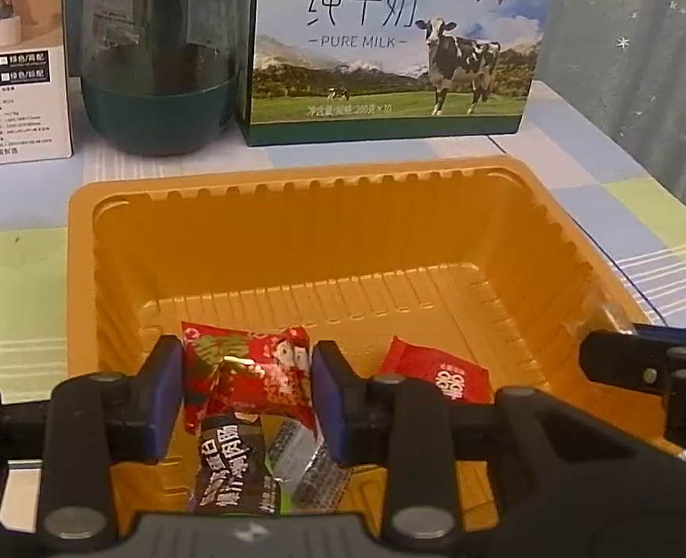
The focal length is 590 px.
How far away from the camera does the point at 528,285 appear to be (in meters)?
0.347

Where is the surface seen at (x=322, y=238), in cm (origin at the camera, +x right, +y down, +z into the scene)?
(-1.2, -2.3, 33.4)

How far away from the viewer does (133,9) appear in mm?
350

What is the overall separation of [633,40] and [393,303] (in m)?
0.681

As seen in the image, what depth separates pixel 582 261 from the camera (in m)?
0.312

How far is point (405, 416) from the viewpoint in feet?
0.314

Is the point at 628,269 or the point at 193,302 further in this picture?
the point at 628,269

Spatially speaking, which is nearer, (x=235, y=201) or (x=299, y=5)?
(x=235, y=201)

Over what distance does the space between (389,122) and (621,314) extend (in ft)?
1.092

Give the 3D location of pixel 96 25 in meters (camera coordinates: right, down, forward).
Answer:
(-0.168, -0.174, 0.358)

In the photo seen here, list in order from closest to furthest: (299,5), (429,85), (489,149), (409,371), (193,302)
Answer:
(409,371) < (193,302) < (299,5) < (429,85) < (489,149)

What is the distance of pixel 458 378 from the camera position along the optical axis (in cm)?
28.0

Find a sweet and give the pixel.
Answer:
[246,369]

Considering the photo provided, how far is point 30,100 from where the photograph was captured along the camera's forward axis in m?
0.374

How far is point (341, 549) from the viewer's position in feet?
0.199

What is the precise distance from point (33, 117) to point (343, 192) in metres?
0.245

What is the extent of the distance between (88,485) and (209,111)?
1.294 feet

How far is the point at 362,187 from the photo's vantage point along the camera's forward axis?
1.070ft
